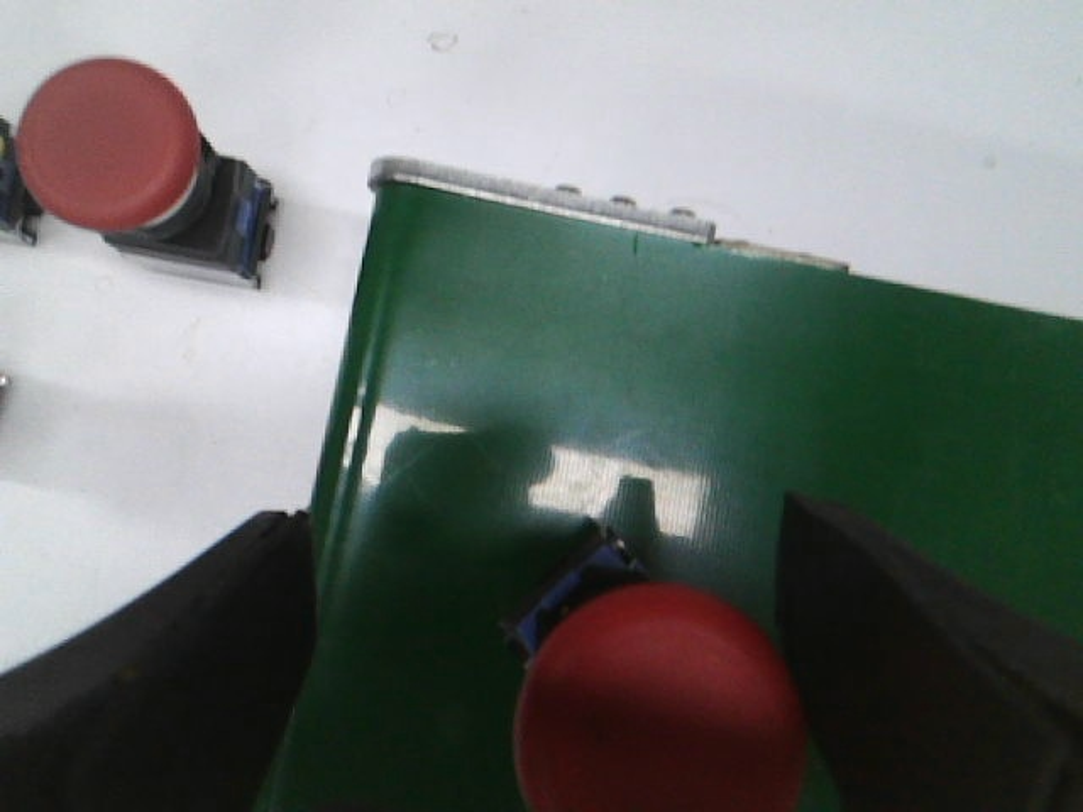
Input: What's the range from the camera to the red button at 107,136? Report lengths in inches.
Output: Somewhere near 7.2 in.
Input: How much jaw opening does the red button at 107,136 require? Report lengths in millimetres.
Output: I'd put it at 37 mm.
